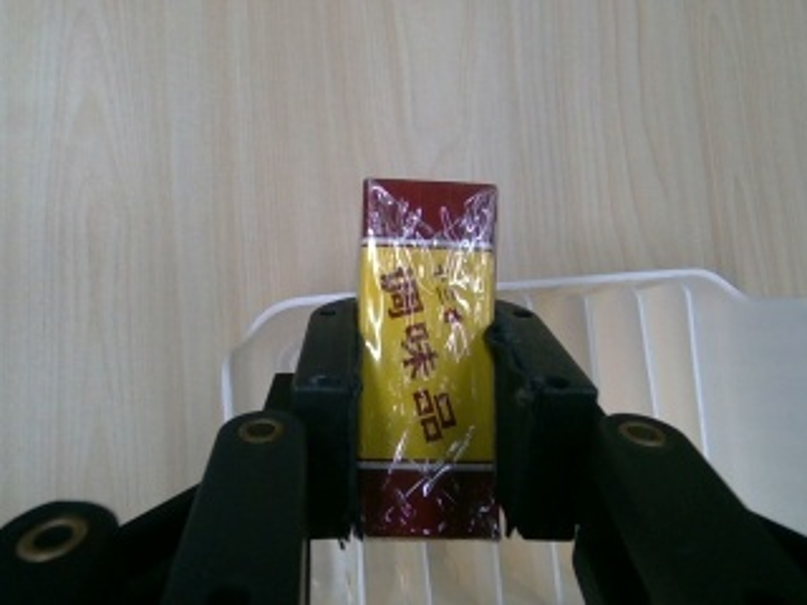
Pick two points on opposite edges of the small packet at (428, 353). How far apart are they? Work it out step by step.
Real span ≈ 5.8 cm
Edges: (428, 182), (428, 535)
Span in the image = 535 − 182 = 353 px
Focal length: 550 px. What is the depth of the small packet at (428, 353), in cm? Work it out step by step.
Depth = focal length × real span ÷ span in the image = 550 × 5.8 ÷ 353 = 9.0 cm
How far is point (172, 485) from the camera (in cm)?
25.3
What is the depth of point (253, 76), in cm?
27.4
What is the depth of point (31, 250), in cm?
25.1
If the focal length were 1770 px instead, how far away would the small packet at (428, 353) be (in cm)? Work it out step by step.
Depth = focal length × real span ÷ span in the image = 1770 × 5.8 ÷ 353 = 29.1 cm
